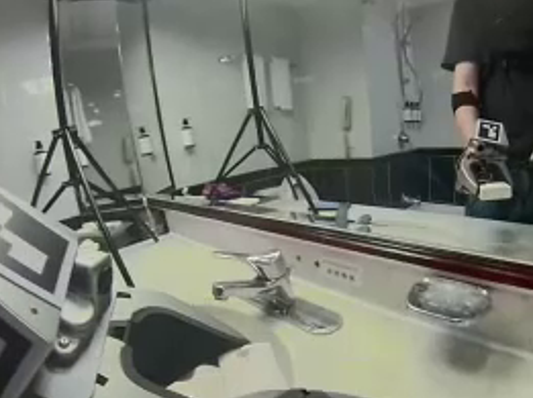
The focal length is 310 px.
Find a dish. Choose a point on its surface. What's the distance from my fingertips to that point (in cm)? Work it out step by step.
Where the fingertips would meet: pixel (293, 377), depth ≈ 10.7 cm
Dish: pixel (448, 301), depth ≈ 38.4 cm
Ahead = object depth - fingertip depth = 38.4 - 10.7 = 27.7 cm
Right of the fingertips ≈ 18.7 cm
Down from the fingertips ≈ 3.7 cm
Total distance = √(ahead² + right² + down²) = √(27.7² + 18.7² + 3.7²) = 33.6 cm
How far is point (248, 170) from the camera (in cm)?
203.1
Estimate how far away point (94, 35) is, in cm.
129.2
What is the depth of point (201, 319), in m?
0.215
